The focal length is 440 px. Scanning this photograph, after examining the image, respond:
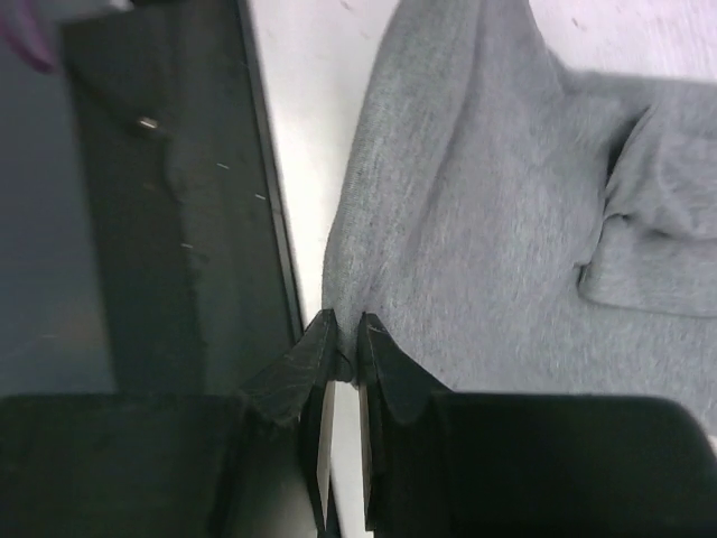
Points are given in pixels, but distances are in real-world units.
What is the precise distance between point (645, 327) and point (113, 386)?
35.9cm

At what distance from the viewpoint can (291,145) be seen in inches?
11.73

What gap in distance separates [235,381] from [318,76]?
0.214 metres

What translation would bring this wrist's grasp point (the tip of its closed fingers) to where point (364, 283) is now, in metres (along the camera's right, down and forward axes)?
(0.006, -0.013, 0.002)

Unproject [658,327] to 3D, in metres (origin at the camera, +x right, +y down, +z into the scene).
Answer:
(0.193, 0.038, 0.278)

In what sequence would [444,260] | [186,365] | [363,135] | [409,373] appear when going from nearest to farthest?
1. [409,373]
2. [363,135]
3. [444,260]
4. [186,365]

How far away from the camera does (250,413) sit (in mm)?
38

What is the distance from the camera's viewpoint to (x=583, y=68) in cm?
28.4

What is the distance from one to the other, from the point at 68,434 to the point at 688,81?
36.3cm

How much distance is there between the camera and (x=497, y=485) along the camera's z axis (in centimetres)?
2.9

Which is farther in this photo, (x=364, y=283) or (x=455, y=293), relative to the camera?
(x=455, y=293)

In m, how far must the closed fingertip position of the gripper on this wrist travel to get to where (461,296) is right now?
0.143

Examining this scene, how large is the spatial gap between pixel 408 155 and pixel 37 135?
0.300 metres

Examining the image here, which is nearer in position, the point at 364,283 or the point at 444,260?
the point at 364,283

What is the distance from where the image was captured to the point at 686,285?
0.271 m

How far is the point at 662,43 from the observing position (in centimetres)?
28.0

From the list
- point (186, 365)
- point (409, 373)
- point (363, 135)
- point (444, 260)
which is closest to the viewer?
point (409, 373)

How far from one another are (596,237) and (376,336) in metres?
0.225

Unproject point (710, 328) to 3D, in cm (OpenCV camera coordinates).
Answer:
(22.2, 3.8, 27.3)

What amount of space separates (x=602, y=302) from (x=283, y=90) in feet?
0.823

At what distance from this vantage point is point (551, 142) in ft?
0.932

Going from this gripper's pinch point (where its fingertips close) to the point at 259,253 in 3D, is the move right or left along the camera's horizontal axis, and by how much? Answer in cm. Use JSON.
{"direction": "left", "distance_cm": 6.3}

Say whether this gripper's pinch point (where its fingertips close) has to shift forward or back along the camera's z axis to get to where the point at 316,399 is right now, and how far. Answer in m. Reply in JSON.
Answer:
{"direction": "back", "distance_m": 0.071}

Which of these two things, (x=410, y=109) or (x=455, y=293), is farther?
(x=455, y=293)

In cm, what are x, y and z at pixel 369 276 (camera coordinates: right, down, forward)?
(0.4, 0.3, 15.2)

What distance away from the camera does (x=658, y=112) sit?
275mm

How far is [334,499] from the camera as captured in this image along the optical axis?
294 mm
